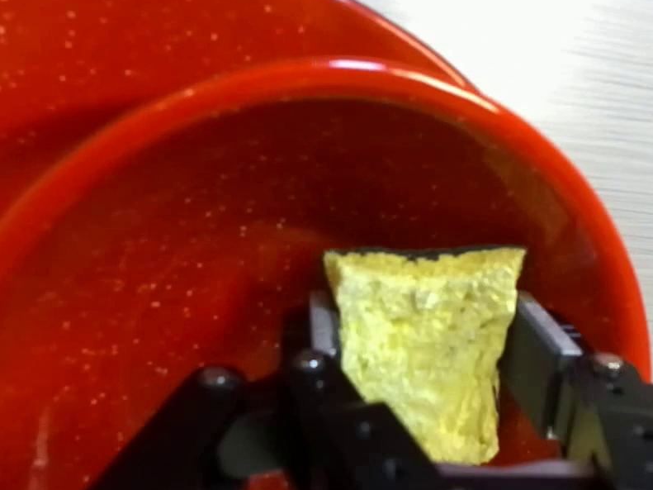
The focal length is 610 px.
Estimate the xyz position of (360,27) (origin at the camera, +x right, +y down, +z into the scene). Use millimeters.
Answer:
(8, -53, 149)

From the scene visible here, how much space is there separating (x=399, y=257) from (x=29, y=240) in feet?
0.278

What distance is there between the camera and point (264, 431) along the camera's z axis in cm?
11.6

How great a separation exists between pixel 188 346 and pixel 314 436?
0.243ft

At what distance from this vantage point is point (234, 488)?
0.118 metres

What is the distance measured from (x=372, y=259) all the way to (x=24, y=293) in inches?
3.27

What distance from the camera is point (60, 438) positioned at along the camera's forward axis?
0.156 metres

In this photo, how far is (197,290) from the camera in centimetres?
16.4

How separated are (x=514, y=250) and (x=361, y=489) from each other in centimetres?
8.6

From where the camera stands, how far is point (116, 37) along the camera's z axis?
0.460 ft

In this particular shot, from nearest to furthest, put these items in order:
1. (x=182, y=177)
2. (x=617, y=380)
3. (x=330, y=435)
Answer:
(x=330, y=435) < (x=617, y=380) < (x=182, y=177)

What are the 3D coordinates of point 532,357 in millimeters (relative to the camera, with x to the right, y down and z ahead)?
(49, 27, 145)

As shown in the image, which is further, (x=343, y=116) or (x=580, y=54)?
(x=580, y=54)

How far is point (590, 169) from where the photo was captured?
20.4cm

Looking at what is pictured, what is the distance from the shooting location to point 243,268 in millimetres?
166

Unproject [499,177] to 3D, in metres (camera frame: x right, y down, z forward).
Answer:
(0.043, -0.017, 0.153)

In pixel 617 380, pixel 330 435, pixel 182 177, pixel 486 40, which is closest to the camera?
pixel 330 435

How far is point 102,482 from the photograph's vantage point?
9.1 cm

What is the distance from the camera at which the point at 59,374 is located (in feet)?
0.500

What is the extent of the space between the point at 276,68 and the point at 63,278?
72 mm

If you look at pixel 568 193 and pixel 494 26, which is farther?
pixel 494 26

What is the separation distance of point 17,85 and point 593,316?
0.516ft

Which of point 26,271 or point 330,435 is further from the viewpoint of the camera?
point 26,271
